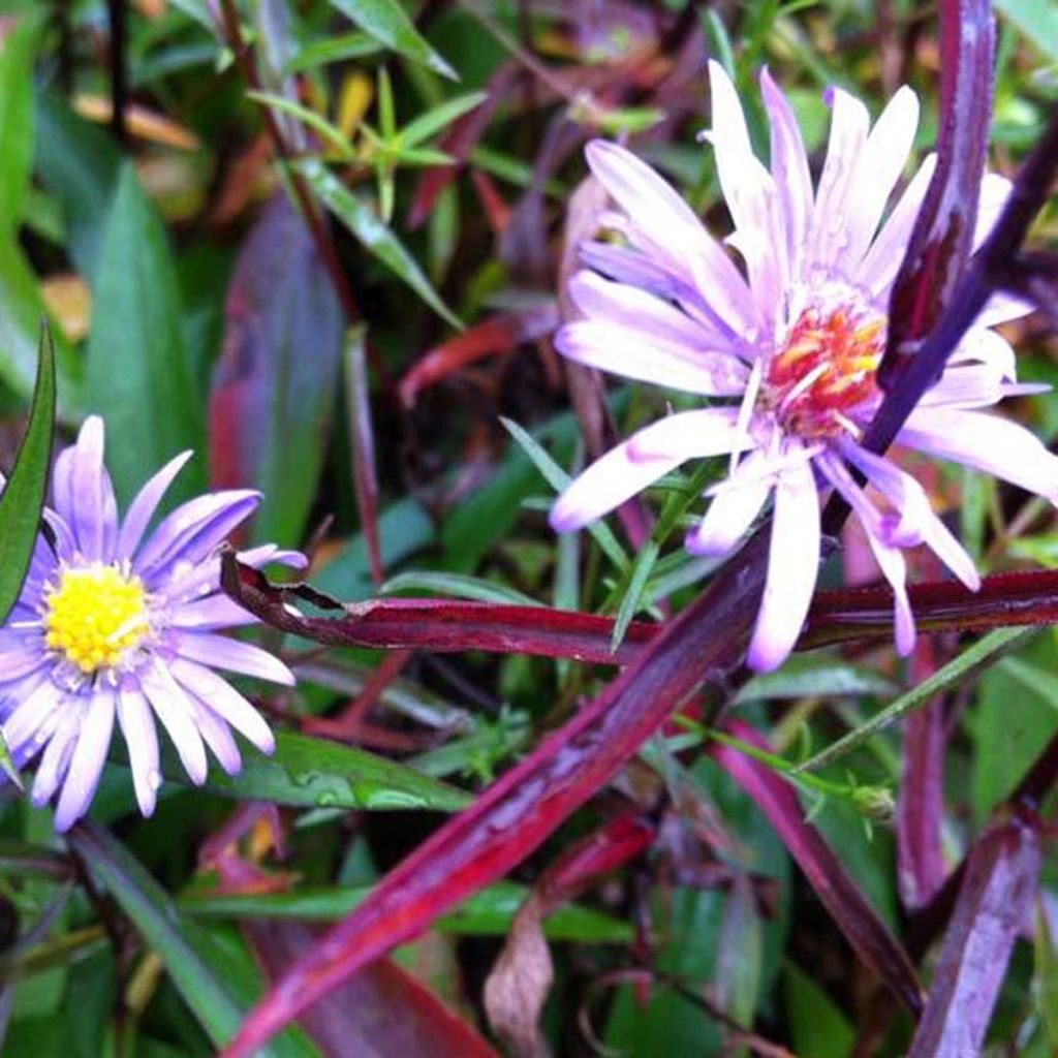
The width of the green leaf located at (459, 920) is 0.6cm.
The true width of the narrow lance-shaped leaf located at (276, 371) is 1.0cm.
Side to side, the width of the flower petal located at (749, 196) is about 0.3cm.
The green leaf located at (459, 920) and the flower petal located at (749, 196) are 6.5cm apart.
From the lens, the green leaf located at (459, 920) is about 16.7cm away.
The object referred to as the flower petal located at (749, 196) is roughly 1.5cm long.
